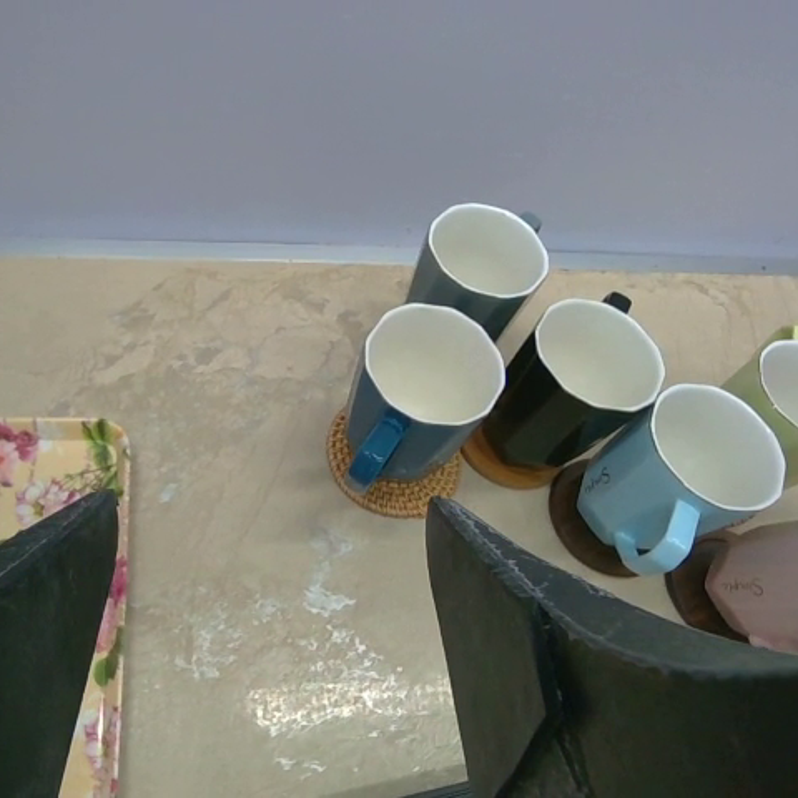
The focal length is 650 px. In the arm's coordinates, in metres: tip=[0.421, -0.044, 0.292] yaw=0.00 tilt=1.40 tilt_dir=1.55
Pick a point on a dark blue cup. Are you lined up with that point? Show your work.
Dark blue cup: pixel (431, 373)
Going straight down, the gripper lands at: (232, 693)
Gap right in the image ≈ 0.104 m
Gap up in the image ≈ 0.158 m
Image right, in the arm's axes = (cos(yaw), sin(yaw)) = (cos(0.00), sin(0.00)) = (1.000, 0.000)
Image up, in the arm's axes = (-sin(yaw), cos(yaw)) = (0.000, 1.000)
Move = gap right × image right + gap up × image up = 0.104 × (1.000, 0.000) + 0.158 × (0.000, 1.000) = (0.104, 0.158) m
Target = tip + move = (0.421, -0.044) + (0.104, 0.158) = (0.525, 0.114) m
Length of the move = √(0.104² + 0.158²) = 0.189 m
Lined up (within 0.02 m)? 0.189 ≥ 0.02, so no
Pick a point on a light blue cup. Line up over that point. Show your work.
Light blue cup: pixel (697, 464)
Going straight down, the gripper lands at: (232, 693)
Gap right in the image ≈ 0.273 m
Gap up in the image ≈ 0.117 m
Image right, in the arm's axes = (cos(yaw), sin(yaw)) = (cos(0.00), sin(0.00)) = (1.000, 0.000)
Image up, in the arm's axes = (-sin(yaw), cos(yaw)) = (0.000, 1.000)
Move = gap right × image right + gap up × image up = 0.273 × (1.000, 0.000) + 0.117 × (0.000, 1.000) = (0.273, 0.117) m
Target = tip + move = (0.421, -0.044) + (0.273, 0.117) = (0.694, 0.073) m
Length of the move = √(0.273² + 0.117²) = 0.297 m
Lined up before moving (within 0.02 m)? 0.297 ≥ 0.02, so no
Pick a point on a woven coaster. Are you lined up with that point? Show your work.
Woven coaster: pixel (389, 497)
Going straight down, the gripper lands at: (232, 693)
Gap right in the image ≈ 0.102 m
Gap up in the image ≈ 0.126 m
Image right, in the arm's axes = (cos(yaw), sin(yaw)) = (cos(0.00), sin(0.00)) = (1.000, 0.000)
Image up, in the arm's axes = (-sin(yaw), cos(yaw)) = (0.000, 1.000)
Move = gap right × image right + gap up × image up = 0.102 × (1.000, 0.000) + 0.126 × (0.000, 1.000) = (0.102, 0.126) m
Target = tip + move = (0.421, -0.044) + (0.102, 0.126) = (0.523, 0.082) m
Length of the move = √(0.102² + 0.126²) = 0.162 m
Lined up (within 0.02 m)? 0.162 ≥ 0.02, so no
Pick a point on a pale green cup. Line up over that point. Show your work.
Pale green cup: pixel (782, 381)
Going straight down, the gripper lands at: (232, 693)
Gap right in the image ≈ 0.352 m
Gap up in the image ≈ 0.180 m
Image right, in the arm's axes = (cos(yaw), sin(yaw)) = (cos(0.00), sin(0.00)) = (1.000, 0.000)
Image up, in the arm's axes = (-sin(yaw), cos(yaw)) = (0.000, 1.000)
Move = gap right × image right + gap up × image up = 0.352 × (1.000, 0.000) + 0.180 × (0.000, 1.000) = (0.352, 0.180) m
Target = tip + move = (0.421, -0.044) + (0.352, 0.180) = (0.773, 0.136) m
Length of the move = √(0.352² + 0.180²) = 0.395 m
Lined up before moving (within 0.02 m)? 0.395 ≥ 0.02, so no
